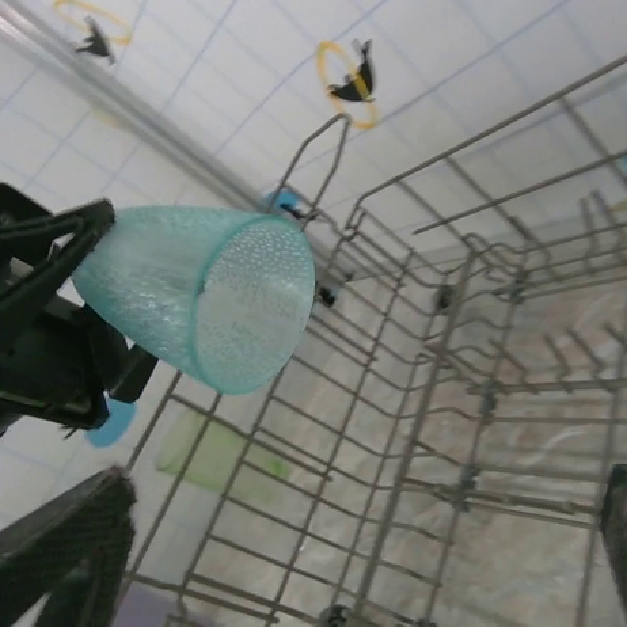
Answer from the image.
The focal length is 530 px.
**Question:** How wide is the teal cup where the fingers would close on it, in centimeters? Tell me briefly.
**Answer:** The teal cup measures 9.4 centimeters across.

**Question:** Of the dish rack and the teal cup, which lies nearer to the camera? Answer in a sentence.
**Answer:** Of the dish rack and the teal cup, the shallower in depth is the teal cup.

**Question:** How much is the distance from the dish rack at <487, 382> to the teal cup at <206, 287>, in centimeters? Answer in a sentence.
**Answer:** The straight-line distance between the dish rack at <487, 382> and the teal cup at <206, 287> is 33.8 centimeters.

